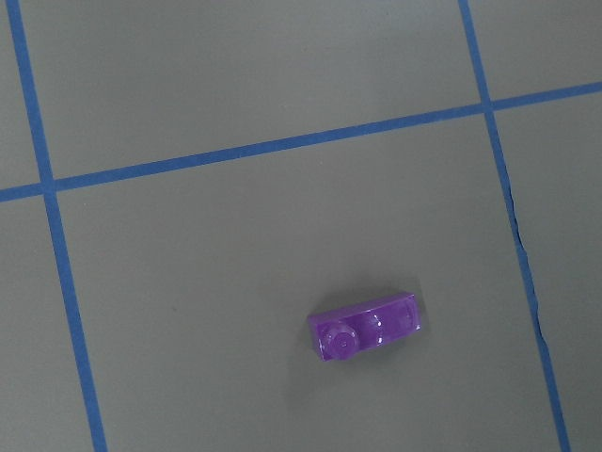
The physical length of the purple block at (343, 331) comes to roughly 0.093 metres.
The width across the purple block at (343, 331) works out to 0.037 metres.
